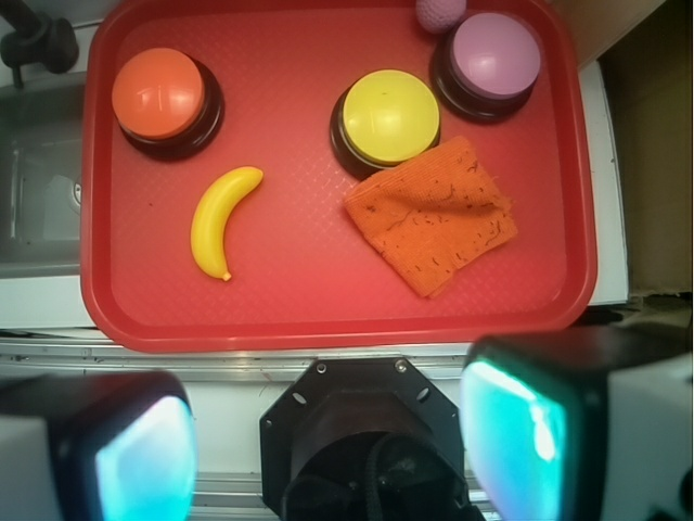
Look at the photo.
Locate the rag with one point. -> [434, 216]
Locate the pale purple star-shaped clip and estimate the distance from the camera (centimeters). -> not visible
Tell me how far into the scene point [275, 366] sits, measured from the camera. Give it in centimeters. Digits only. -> 33.1
